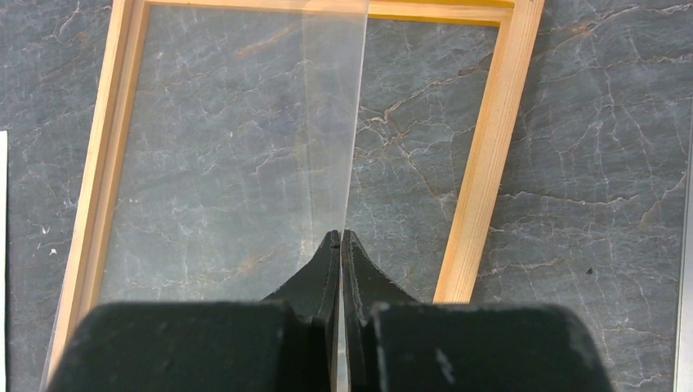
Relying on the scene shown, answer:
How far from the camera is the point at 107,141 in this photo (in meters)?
0.31

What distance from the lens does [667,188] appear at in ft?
0.61

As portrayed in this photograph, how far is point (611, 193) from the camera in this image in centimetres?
19.5

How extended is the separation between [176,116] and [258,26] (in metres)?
0.10

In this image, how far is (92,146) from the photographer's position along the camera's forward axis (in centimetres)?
30.9

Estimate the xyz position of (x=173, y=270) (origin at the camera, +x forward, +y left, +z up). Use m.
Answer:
(0.300, 0.146, -0.063)

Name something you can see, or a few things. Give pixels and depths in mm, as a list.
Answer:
- pane (335, 123): 252 mm

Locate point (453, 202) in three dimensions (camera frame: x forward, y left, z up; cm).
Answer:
(22.4, -6.9, -0.4)

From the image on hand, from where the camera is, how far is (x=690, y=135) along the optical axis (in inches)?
7.26

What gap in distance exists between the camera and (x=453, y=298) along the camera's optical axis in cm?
20.6

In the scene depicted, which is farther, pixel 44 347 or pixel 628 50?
pixel 44 347

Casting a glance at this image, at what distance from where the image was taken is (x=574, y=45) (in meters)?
0.20

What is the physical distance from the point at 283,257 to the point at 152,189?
0.14 meters

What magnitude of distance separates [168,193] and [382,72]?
0.20 meters

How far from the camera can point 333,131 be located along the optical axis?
252 mm

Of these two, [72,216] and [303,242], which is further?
[72,216]

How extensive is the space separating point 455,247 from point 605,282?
83 mm

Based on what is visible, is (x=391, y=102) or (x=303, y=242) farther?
(x=303, y=242)
